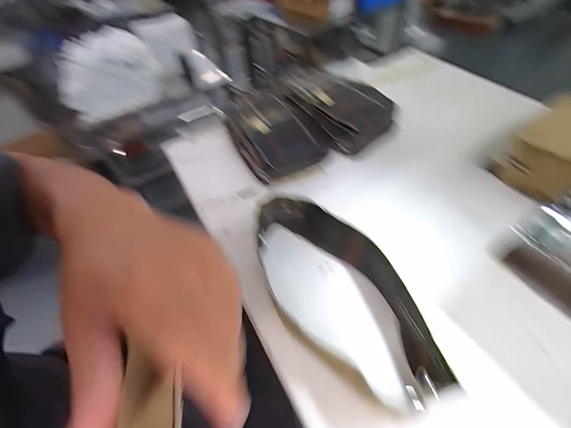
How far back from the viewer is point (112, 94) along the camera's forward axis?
121.7 centimetres

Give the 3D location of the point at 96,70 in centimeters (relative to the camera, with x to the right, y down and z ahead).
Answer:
(-86.7, -65.6, 121.4)

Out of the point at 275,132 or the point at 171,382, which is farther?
the point at 275,132

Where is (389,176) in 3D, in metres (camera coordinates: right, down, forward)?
(0.180, -0.065, 0.459)

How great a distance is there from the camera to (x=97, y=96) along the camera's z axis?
1237 millimetres

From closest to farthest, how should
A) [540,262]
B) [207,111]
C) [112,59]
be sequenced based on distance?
[540,262] < [112,59] < [207,111]

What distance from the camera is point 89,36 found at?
126.2 cm

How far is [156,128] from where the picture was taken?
2.15 meters

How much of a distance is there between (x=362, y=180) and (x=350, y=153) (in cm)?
5.2

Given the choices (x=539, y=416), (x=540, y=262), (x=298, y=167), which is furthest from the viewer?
(x=298, y=167)

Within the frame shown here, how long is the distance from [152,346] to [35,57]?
1.72 meters

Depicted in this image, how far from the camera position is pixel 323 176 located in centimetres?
45.1

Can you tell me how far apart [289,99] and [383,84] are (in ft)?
0.91

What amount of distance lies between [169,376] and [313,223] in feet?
0.77

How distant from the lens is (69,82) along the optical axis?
4.018 feet

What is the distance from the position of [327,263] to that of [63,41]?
163.0cm

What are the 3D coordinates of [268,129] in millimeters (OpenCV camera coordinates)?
(-29, -147, 461)

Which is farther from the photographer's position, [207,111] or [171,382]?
[207,111]

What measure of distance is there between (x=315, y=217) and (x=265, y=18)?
2.52m

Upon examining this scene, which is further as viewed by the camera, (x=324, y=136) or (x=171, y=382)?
(x=324, y=136)

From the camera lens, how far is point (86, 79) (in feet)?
4.01

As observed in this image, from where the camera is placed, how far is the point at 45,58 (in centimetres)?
121.4

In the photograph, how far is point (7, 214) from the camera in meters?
0.25
